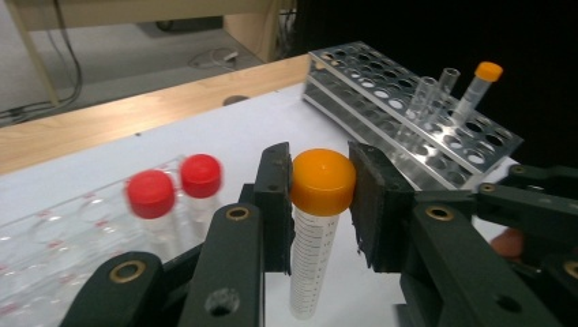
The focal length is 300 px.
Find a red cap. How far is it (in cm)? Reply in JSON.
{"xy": [149, 185], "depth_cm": 13.1}
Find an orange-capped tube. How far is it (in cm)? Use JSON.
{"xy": [323, 170], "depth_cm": 10.1}
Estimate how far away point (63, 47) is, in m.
1.650
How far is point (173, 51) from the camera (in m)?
1.871
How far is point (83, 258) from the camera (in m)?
0.161
